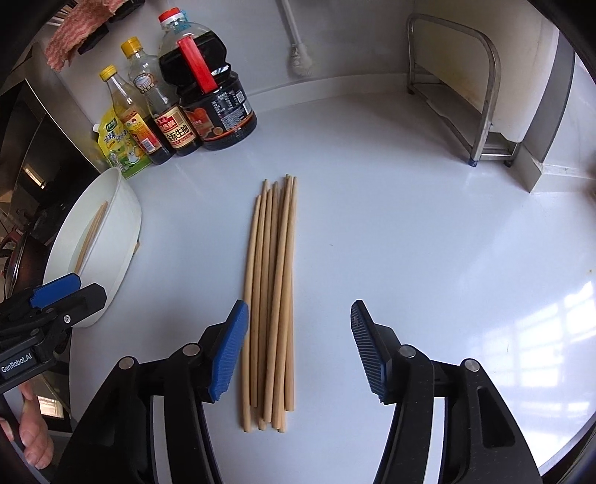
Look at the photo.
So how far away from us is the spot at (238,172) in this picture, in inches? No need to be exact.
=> 11 inches.
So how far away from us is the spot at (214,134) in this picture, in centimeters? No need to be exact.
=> 30 centimeters.
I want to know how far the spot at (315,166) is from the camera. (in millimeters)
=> 259 millimeters.
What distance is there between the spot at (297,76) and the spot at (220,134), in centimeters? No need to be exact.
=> 17 centimeters.
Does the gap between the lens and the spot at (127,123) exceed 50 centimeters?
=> No.
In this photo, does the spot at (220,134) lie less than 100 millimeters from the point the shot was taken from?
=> No.
